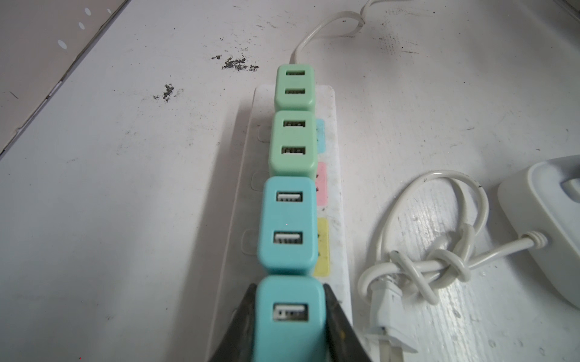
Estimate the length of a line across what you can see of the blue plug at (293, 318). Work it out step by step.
True span: about 2.4 cm
Edge pixels: (256, 318), (326, 318)
Span in pixels = 326 - 256 = 70 px
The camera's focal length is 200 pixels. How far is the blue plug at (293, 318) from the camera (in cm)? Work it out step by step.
Depth = focal length * true span / span in pixels = 200 * 2.4 / 70 = 6.9 cm
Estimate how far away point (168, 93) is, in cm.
24.3
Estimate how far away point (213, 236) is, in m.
0.164
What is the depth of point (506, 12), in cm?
31.0
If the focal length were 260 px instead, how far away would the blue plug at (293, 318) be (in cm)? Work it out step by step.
Depth = focal length * true span / span in pixels = 260 * 2.4 / 70 = 8.9 cm
